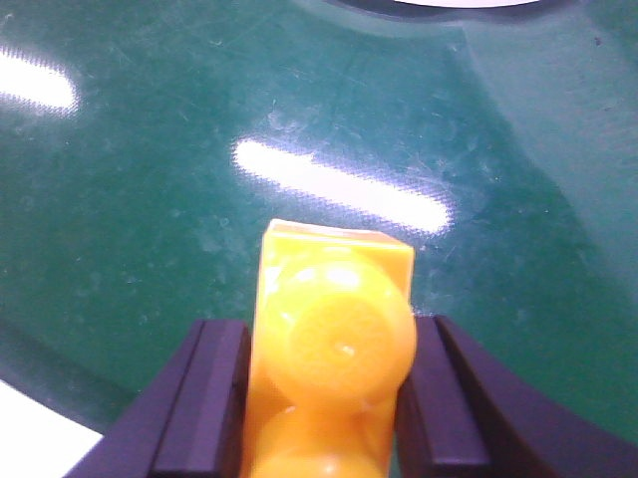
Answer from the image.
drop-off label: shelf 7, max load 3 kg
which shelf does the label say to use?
The label says shelf 7.
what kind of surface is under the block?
a shiny dark green one
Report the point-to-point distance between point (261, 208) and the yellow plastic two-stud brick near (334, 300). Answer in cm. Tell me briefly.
Estimated: 33.0 cm.
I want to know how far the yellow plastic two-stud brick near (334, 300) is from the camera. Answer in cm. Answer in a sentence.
It's about 9.1 cm away.
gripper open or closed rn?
closed on the block
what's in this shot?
A yellow-orange block with a round stud sits between two dark gripper fingers over a shiny dark green surface with light reflections.
